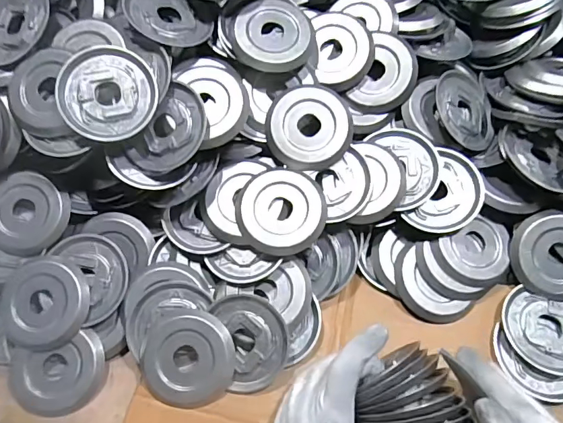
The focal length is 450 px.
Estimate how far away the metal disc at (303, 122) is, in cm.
43.8
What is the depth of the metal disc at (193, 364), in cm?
39.9
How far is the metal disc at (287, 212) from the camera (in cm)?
42.2
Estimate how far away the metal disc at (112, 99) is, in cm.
40.5
